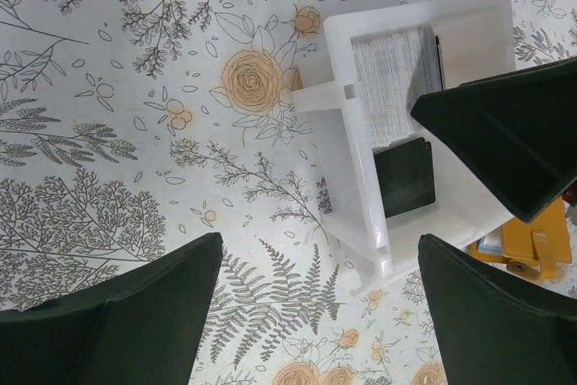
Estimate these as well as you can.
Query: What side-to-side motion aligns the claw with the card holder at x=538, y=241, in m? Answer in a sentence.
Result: The horizontal offset in the image from the tool tip to the card holder at x=538, y=241 is 0.199 m to the right.
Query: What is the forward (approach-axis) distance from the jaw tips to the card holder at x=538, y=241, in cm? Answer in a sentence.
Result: The along-axis distance from the fingertips to the card holder at x=538, y=241 works out to 8.9 cm.
